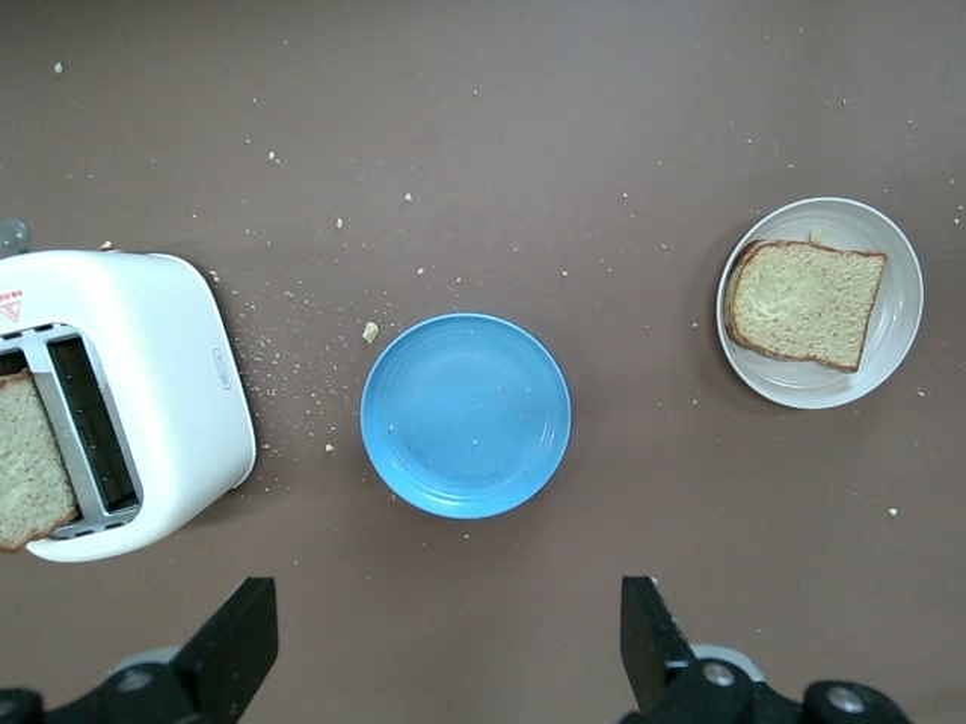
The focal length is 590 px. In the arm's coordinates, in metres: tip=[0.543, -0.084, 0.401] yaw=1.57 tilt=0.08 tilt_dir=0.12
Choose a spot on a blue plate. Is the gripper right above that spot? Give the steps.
Blue plate: at (464, 395)
Going straight down, the gripper lands at: (473, 365)
Gap right in the image ≈ -0.009 m
Gap up in the image ≈ -0.029 m
Image right, in the arm's axes = (cos(yaw), sin(yaw)) = (cos(1.57), sin(1.57)) = (0.001, 1.000)
Image up, in the arm's axes = (-sin(yaw), cos(yaw)) = (-1.000, 0.001)
Move = gap right × image right + gap up × image up = -0.009 × (0.001, 1.000) + (-0.029) × (-1.000, 0.001) = (0.029, -0.009) m
Goal = tip + move = (0.543, -0.084) + (0.029, -0.009) = (0.572, -0.093) m
Length of the move = √(0.029² + (-0.009)²) = 0.030 m
Lined up (within 0.02 m)? 0.030 ≥ 0.02, so no
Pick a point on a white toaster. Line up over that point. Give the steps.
White toaster: at (118, 335)
Going straight down, the gripper lands at: (473, 365)
Gap right in the image ≈ -0.240 m
Gap up in the image ≈ 0.051 m
Image right, in the arm's axes = (cos(yaw), sin(yaw)) = (cos(1.57), sin(1.57)) = (0.001, 1.000)
Image up, in the arm's axes = (-sin(yaw), cos(yaw)) = (-1.000, 0.001)
Move = gap right × image right + gap up × image up = -0.240 × (0.001, 1.000) + 0.051 × (-1.000, 0.001) = (-0.051, -0.240) m
Goal = tip + move = (0.543, -0.084) + (-0.051, -0.240) = (0.492, -0.324) m
Length of the move = √((-0.051)² + (-0.240)²) = 0.245 m
Already lined up (within 0.02 m)? 0.245 ≥ 0.02, so no
